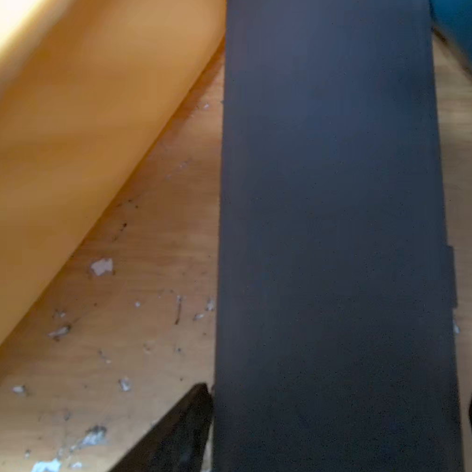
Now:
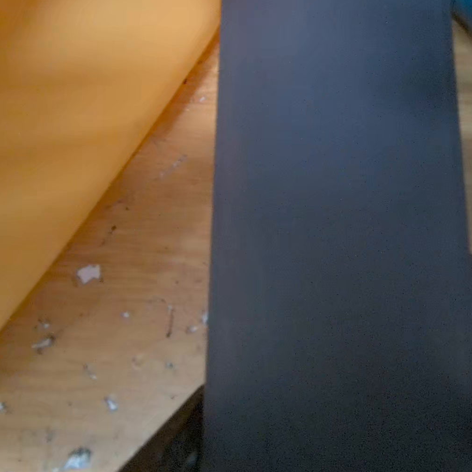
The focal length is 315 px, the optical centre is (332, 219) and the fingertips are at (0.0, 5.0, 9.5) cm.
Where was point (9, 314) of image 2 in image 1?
[30, 304]
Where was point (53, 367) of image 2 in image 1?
[70, 353]
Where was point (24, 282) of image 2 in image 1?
[44, 274]
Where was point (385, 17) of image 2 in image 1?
[370, 34]
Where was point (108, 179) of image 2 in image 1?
[121, 179]
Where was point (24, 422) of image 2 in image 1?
[43, 403]
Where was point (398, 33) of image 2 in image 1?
[382, 48]
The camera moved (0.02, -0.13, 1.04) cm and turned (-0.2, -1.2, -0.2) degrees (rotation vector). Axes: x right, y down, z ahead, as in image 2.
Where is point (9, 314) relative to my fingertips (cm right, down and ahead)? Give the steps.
In image 1: (30, 304)
Lens distortion: small
With the camera's turn undone = (30, 304) rotated by (0.2, 1.2, 0.2) degrees = (42, 300)
Disparity in x = 42 - 9 = 33 px
Pixels from centre = 42 - 332 = -290 px
Depth = (focal length * move right - pixels from centre * move ahead) / disparity = (315 * 0.02 - (-290) * 1.04) / 33 = (6.3 - (-301.6)) / 33 = 307.9 / 33 = 9.3 cm
Right of the camera ~ -9.6 cm
Down from the camera ~ 2.6 cm
Offset = (right, down, depth) - fingertips = (-9.6, 2.6, 9.3) - (0.0, 5.0, 9.5) = (-9.6, -2.4, -0.2) cm
Between the fingers? no
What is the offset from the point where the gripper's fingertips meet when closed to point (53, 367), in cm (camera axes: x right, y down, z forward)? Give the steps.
In image 1: (70, 353)
Lens distortion: small
With the camera's turn undone = (70, 353) rotated by (0.2, 1.2, 0.2) degrees = (81, 349)
Disparity in x = 81 - 53 = 28 px
Pixels from centre = 81 - 332 = -251 px
Depth = (focal length * move right - pixels from centre * move ahead) / disparity = (315 * 0.02 - (-251) * 1.04) / 28 = (6.3 - (-261.04)) / 28 = 267.34 / 28 = 9.5 cm
Right of the camera ~ -8.5 cm
Down from the camera ~ 4.2 cm
Offset = (right, down, depth) - fingertips = (-8.5, 4.2, 9.5) - (0.0, 5.0, 9.5) = (-8.5, -0.8, 0.0) cm
Between the fingers? no
